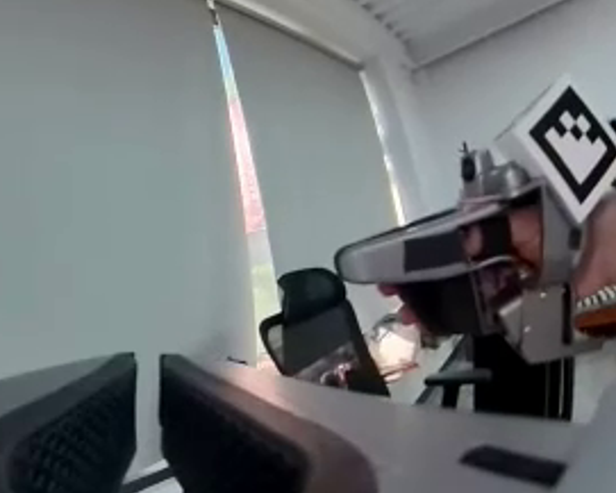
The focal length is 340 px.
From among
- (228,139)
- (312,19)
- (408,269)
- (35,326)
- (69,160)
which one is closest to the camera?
(408,269)

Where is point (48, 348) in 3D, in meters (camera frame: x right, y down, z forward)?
(-0.711, 0.340, 0.802)

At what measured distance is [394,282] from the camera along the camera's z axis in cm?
23.7

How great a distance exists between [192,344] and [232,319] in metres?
0.231

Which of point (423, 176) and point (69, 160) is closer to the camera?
point (69, 160)

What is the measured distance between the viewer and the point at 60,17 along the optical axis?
86.4cm

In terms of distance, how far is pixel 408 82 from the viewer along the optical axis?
367.0 cm

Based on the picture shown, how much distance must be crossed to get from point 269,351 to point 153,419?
46.8 cm

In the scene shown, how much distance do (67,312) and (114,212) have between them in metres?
0.376

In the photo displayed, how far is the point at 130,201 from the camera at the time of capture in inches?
42.51

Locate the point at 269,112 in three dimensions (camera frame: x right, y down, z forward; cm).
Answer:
(-17.7, -73.2, 183.4)

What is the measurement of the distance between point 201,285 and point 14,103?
0.964 meters

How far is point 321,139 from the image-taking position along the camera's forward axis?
2.246 metres

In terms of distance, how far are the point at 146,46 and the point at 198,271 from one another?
3.294 feet

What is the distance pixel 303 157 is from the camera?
2028 mm

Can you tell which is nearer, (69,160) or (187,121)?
(69,160)

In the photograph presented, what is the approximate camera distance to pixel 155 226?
116.1 cm

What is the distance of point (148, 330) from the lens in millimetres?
1101

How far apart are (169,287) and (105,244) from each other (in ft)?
0.974

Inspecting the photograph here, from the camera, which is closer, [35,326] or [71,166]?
[35,326]

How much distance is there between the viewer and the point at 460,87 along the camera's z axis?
3821 millimetres

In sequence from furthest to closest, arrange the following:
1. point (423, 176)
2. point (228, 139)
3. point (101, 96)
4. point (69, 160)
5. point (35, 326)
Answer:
point (423, 176) > point (228, 139) > point (101, 96) > point (69, 160) > point (35, 326)

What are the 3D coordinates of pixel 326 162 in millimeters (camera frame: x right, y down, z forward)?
(130, -525, 2246)
